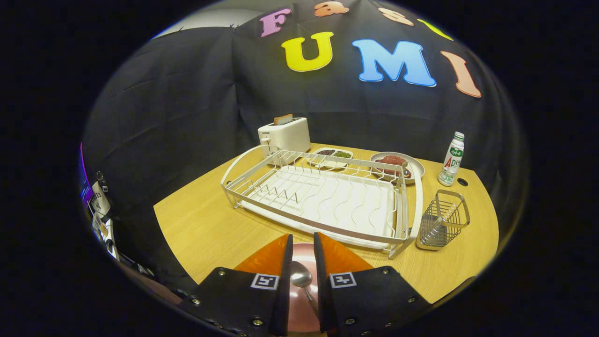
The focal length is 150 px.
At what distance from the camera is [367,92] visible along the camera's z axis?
0.54 metres

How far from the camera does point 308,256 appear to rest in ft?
0.73

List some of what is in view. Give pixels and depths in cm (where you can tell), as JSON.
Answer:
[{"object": "pink plate", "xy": [304, 255], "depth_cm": 22.4}, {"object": "bottle", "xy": [451, 159]}, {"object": "wire basket", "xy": [443, 220]}, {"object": "white toaster", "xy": [286, 133], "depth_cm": 52.0}, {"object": "white dish rack", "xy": [323, 196], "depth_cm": 37.8}, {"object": "metal spoon", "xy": [302, 277]}]

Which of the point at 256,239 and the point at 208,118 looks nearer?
the point at 256,239

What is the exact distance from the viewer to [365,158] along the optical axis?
1.901 feet

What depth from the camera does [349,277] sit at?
0.205ft

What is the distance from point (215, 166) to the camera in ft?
2.89

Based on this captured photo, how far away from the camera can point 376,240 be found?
19.1 centimetres

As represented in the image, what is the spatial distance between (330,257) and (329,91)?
75.8 centimetres

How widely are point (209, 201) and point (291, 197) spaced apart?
0.894ft

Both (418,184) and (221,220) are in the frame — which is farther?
(221,220)

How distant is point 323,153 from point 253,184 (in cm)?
34.0

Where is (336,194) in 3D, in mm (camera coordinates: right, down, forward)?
(82, 57, 381)

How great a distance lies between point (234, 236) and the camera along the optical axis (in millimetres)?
281

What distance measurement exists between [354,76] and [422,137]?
0.44m

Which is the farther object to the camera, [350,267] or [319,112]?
[319,112]

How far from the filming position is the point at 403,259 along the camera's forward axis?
0.18 m

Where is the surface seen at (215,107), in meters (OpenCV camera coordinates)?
(-0.545, -0.479, 0.751)
